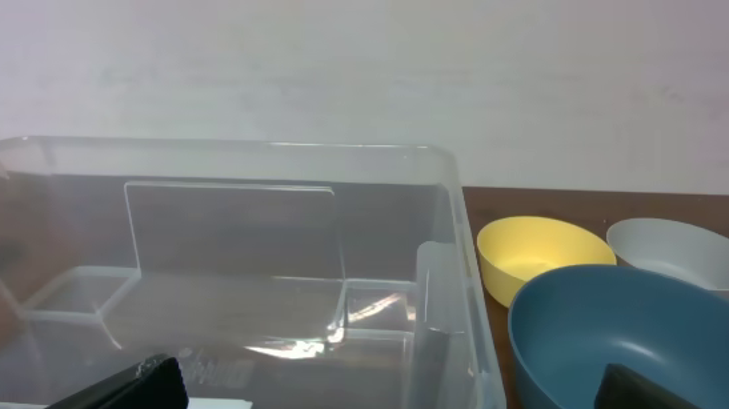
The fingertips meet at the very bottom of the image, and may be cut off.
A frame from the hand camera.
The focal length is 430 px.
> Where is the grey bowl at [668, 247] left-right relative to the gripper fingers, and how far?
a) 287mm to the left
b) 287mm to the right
b
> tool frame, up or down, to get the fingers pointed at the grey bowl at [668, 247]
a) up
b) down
b
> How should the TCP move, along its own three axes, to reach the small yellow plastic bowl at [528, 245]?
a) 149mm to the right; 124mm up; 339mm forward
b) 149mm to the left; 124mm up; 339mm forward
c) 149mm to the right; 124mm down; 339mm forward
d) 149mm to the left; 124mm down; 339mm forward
c
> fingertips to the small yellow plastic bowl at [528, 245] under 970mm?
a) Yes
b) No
a
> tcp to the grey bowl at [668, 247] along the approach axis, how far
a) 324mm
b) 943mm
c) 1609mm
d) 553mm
a
